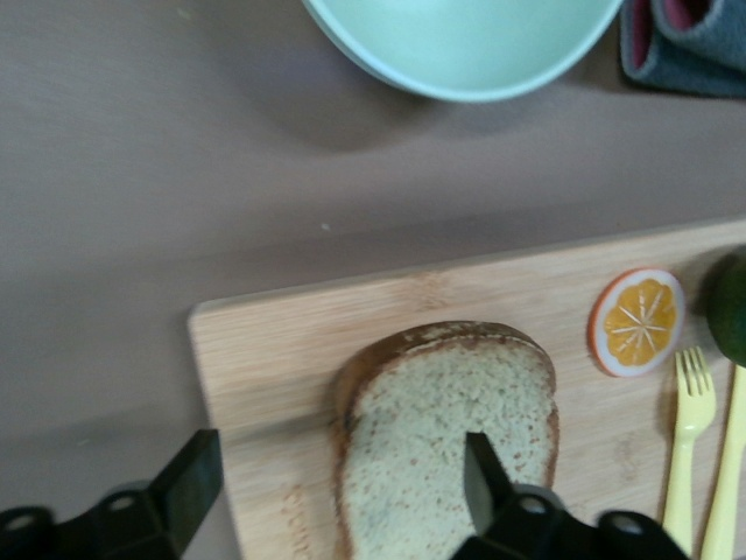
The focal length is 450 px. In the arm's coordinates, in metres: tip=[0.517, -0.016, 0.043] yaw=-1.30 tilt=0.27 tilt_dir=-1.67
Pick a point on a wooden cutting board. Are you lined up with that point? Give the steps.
Wooden cutting board: pixel (271, 350)
Going straight down, the gripper lands at: (331, 408)
Gap right in the picture: about -0.024 m
Gap up in the picture: about 0.026 m
Picture right, in the arm's axes = (cos(yaw), sin(yaw)) = (cos(-1.30), sin(-1.30)) = (0.267, -0.964)
Picture up, in the arm's axes = (-sin(yaw), cos(yaw)) = (0.964, 0.267)
Move = gap right * picture right + gap up * picture up = -0.024 * (0.267, -0.964) + 0.026 * (0.964, 0.267) = (0.019, 0.030) m
Target = tip + move = (0.517, -0.016) + (0.019, 0.030) = (0.536, 0.014) m
Length of the move = sqrt(0.019^2 + 0.030^2) = 0.036 m
Lined up (within 0.02 m)? 0.036 >= 0.02, so no
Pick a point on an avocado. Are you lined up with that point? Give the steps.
Avocado: pixel (726, 300)
Going straight down, the gripper lands at: (331, 408)
Gap right in the picture: about 0.187 m
Gap up in the picture: about 0.037 m
Picture right, in the arm's axes = (cos(yaw), sin(yaw)) = (cos(-1.30), sin(-1.30)) = (0.267, -0.964)
Picture up, in the arm's axes = (-sin(yaw), cos(yaw)) = (0.964, 0.267)
Move = gap right * picture right + gap up * picture up = 0.187 * (0.267, -0.964) + 0.037 * (0.964, 0.267) = (0.086, -0.170) m
Target = tip + move = (0.517, -0.016) + (0.086, -0.170) = (0.603, -0.186) m
Length of the move = sqrt(0.086^2 + (-0.170)^2) = 0.191 m
Lined up (within 0.02 m)? 0.191 >= 0.02, so no
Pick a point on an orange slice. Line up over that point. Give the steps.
Orange slice: pixel (638, 314)
Going straight down, the gripper lands at: (331, 408)
Gap right in the picture: about 0.156 m
Gap up in the picture: about 0.027 m
Picture right, in the arm's axes = (cos(yaw), sin(yaw)) = (cos(-1.30), sin(-1.30)) = (0.267, -0.964)
Picture up, in the arm's axes = (-sin(yaw), cos(yaw)) = (0.964, 0.267)
Move = gap right * picture right + gap up * picture up = 0.156 * (0.267, -0.964) + 0.027 * (0.964, 0.267) = (0.068, -0.143) m
Target = tip + move = (0.517, -0.016) + (0.068, -0.143) = (0.585, -0.159) m
Length of the move = sqrt(0.068^2 + (-0.143)^2) = 0.158 m
Lined up to begin with (within 0.02 m)? 0.158 >= 0.02, so no
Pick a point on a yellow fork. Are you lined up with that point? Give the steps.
Yellow fork: pixel (695, 413)
Going straight down, the gripper lands at: (331, 408)
Gap right in the picture: about 0.198 m
Gap up in the picture: about -0.031 m
Picture right, in the arm's axes = (cos(yaw), sin(yaw)) = (cos(-1.30), sin(-1.30)) = (0.267, -0.964)
Picture up, in the arm's axes = (-sin(yaw), cos(yaw)) = (0.964, 0.267)
Move = gap right * picture right + gap up * picture up = 0.198 * (0.267, -0.964) + (-0.031) * (0.964, 0.267) = (0.023, -0.199) m
Target = tip + move = (0.517, -0.016) + (0.023, -0.199) = (0.540, -0.215) m
Length of the move = sqrt(0.023^2 + (-0.199)^2) = 0.200 m
Lined up (within 0.02 m)? 0.200 >= 0.02, so no
